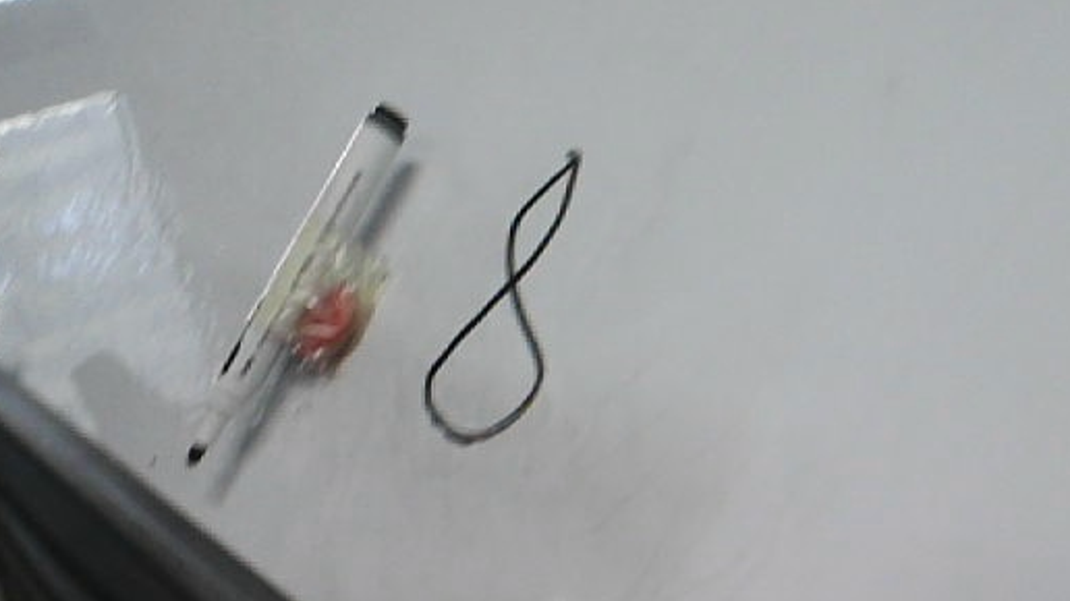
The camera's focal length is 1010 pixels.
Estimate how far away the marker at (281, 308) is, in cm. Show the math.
True size ~ 15.2 cm
Edges: (192, 462), (396, 113)
Size in pixels = sqrt((396 - 192)**2 + (462 - 113)**2) = 404 px
Distance = focal length * true size / size in pixels = 1010 * 15.2 / 404 = 38.0 cm
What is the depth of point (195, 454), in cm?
38.7
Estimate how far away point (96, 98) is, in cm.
57.2
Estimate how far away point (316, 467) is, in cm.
35.3
